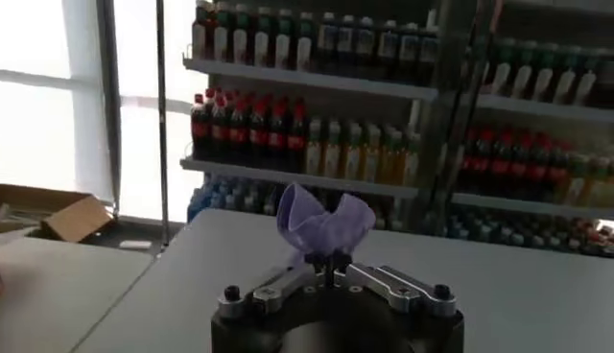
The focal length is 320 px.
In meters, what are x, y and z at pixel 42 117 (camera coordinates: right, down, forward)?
(-1.548, -0.376, 1.836)

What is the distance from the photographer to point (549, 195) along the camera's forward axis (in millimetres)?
1207

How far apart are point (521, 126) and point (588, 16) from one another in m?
0.448

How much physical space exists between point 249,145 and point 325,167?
0.294 metres

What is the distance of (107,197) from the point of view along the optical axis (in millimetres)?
1936

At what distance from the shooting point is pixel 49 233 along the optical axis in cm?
166.3

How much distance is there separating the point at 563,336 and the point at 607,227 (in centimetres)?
147.5

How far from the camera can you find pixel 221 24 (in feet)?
3.590

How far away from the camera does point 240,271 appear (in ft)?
1.588

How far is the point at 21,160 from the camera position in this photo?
1916mm

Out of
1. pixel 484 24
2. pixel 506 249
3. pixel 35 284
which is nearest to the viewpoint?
pixel 35 284

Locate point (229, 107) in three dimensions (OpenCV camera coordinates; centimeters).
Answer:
(-28.7, -27.4, 117.5)

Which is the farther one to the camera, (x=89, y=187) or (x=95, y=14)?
(x=89, y=187)

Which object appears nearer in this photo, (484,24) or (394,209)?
(484,24)

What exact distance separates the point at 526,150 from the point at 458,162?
34.1 cm

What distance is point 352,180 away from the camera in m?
1.176

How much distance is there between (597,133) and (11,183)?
3233 millimetres

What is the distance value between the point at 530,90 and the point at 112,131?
6.618ft

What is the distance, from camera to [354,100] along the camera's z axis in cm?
140.6

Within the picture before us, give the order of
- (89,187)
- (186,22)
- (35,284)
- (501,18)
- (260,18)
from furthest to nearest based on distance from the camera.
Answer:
1. (89,187)
2. (186,22)
3. (501,18)
4. (260,18)
5. (35,284)

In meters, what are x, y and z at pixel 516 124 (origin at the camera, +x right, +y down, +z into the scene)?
(0.953, -0.261, 1.428)

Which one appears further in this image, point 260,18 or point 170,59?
point 170,59

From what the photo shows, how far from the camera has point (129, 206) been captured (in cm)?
195.1
